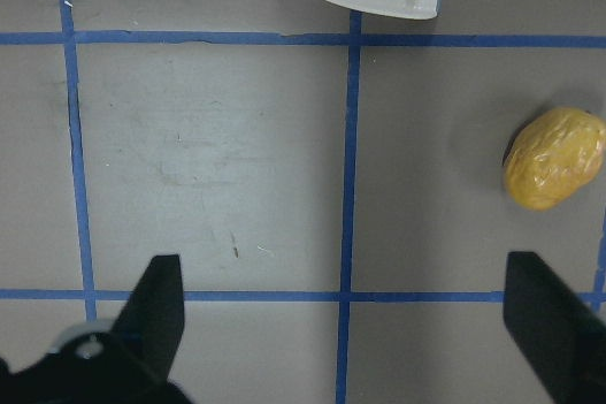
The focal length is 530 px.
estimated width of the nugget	9.3 cm
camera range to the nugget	42.9 cm
